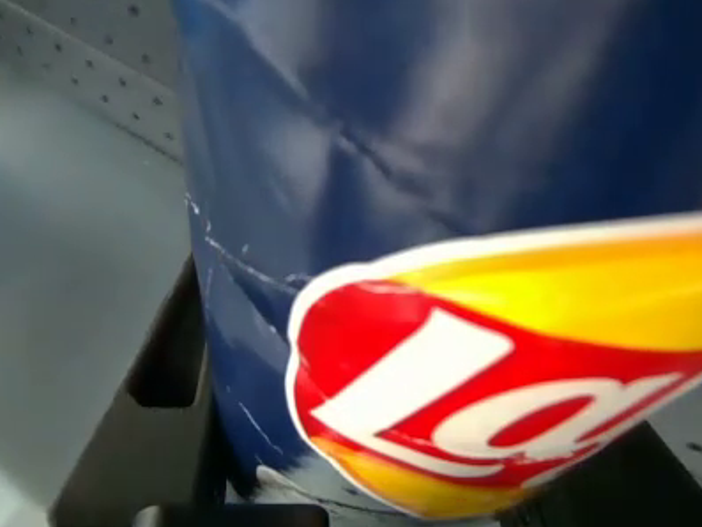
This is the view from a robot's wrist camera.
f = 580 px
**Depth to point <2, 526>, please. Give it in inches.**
It's roughly 8.2 inches from the lens.

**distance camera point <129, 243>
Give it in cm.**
I'd say 27.9 centimetres.

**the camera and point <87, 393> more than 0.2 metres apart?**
yes

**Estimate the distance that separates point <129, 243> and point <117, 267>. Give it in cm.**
Around 1.5 centimetres.

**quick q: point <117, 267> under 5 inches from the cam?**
no

